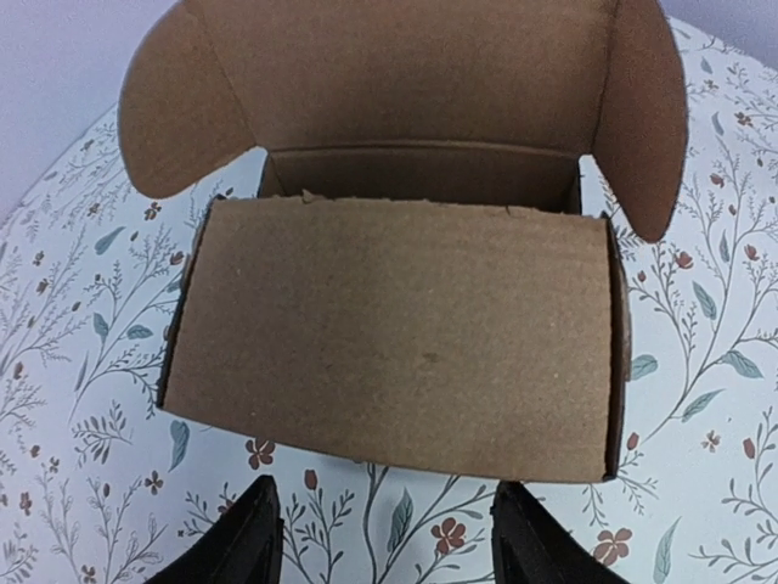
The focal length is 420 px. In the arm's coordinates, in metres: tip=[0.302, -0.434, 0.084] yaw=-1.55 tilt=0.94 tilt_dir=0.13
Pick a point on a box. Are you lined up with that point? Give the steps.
Box: pixel (417, 315)
Where the gripper would land if lowered straight down: (415, 498)
Error right in the image ~ 0.011 m
Error up in the image ~ 0.040 m
Image right, in the arm's axes = (cos(yaw), sin(yaw)) = (cos(-1.55), sin(-1.55)) = (0.021, -1.000)
Image up, in the arm's axes = (-sin(yaw), cos(yaw)) = (1.000, 0.021)
Move = error right * image right + error up * image up = 0.011 * (0.021, -1.000) + 0.040 * (1.000, 0.021) = (0.040, -0.010) m
New position = tip + move = (0.302, -0.434) + (0.040, -0.010) = (0.342, -0.444) m
Length of the move = sqrt(0.040**2 + (-0.010)**2) = 0.041 m
Lined up (within 0.02 m)? 0.041 >= 0.02, so no
